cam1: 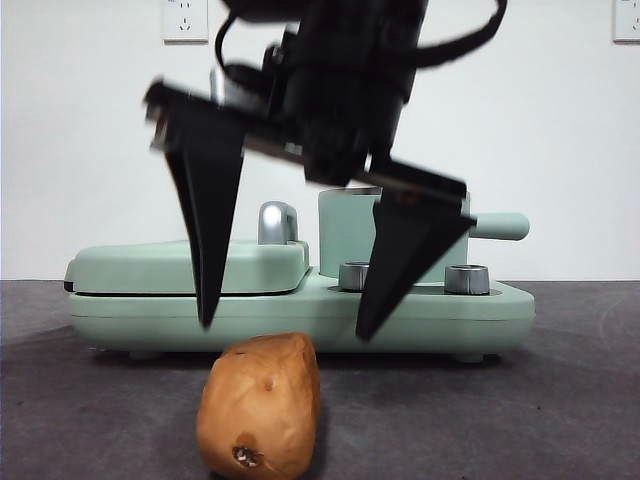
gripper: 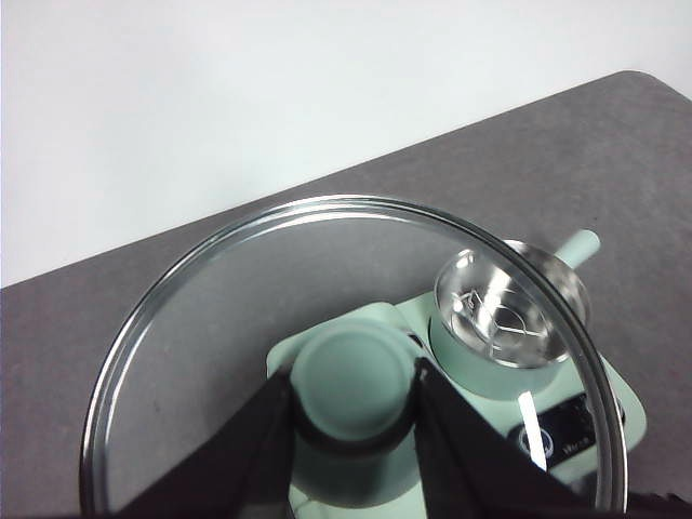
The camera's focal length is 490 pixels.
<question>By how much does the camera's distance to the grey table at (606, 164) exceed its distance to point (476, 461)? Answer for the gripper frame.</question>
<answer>Roughly 764 mm.</answer>
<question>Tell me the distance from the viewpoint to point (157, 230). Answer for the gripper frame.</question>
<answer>Roughly 766 mm.</answer>
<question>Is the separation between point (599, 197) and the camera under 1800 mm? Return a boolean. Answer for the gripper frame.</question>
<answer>True</answer>
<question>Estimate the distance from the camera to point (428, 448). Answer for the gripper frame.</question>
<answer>Roughly 102 mm.</answer>
